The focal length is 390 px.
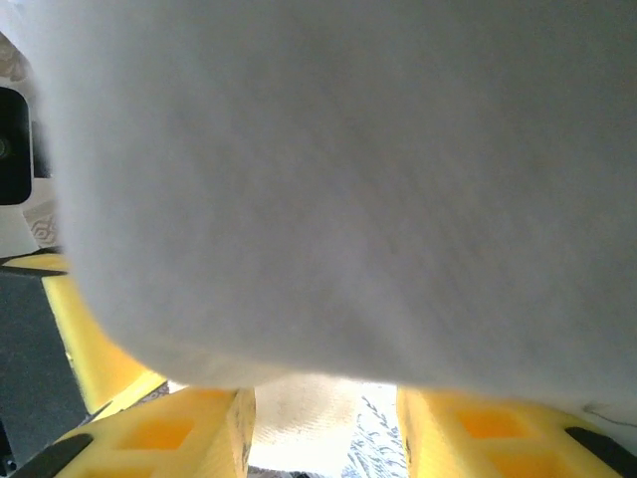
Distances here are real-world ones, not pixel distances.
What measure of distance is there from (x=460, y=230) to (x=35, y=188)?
162mm

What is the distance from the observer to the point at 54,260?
0.116 metres

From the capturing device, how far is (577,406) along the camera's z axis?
0.066m

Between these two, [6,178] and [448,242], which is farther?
[6,178]

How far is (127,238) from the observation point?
60mm

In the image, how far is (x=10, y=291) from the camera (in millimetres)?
95

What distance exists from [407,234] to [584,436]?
0.044 meters

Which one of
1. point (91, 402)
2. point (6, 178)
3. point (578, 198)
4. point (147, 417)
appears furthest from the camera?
point (6, 178)

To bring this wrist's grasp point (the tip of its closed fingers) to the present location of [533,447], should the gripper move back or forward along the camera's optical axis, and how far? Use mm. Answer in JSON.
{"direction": "back", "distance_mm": 35}

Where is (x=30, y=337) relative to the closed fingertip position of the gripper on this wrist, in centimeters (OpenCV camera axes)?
(-7.3, -1.1, 0.2)

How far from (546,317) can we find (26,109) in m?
0.176

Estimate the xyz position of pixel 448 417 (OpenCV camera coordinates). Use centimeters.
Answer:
(2.2, 3.1, 6.7)

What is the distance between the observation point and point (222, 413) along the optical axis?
69mm

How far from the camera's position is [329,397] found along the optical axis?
0.101 metres

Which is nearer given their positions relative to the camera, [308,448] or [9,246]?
[308,448]

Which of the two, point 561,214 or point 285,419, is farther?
point 285,419

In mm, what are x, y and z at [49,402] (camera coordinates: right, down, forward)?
(-68, 41, 96)

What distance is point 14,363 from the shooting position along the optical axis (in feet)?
0.322

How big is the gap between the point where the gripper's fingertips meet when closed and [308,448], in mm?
24

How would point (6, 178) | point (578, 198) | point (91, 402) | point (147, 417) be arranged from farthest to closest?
point (6, 178) > point (91, 402) > point (147, 417) > point (578, 198)

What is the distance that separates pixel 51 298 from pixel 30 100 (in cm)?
9.5

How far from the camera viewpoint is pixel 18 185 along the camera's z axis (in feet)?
0.465

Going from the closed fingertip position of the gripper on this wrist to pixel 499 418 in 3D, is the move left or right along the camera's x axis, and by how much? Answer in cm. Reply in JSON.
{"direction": "right", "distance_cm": 3.1}

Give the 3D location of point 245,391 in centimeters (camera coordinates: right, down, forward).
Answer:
(-1.7, 3.3, 8.5)

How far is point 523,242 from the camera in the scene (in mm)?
52

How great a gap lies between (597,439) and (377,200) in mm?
51
